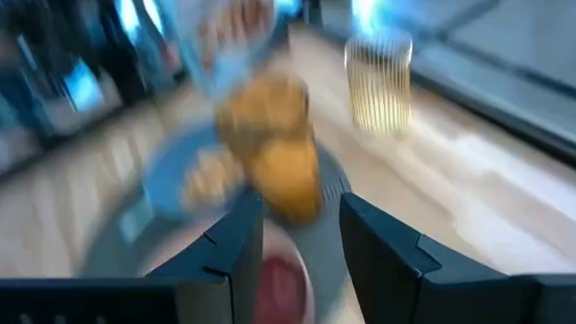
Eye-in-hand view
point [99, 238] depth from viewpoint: 43.7 cm.
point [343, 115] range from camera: 49.9 cm.
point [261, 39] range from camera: 61.5 cm.
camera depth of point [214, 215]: 38.0 cm.
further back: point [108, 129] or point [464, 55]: Point [464, 55].
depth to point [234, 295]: 6.2 cm.
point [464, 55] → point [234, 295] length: 196.3 cm.
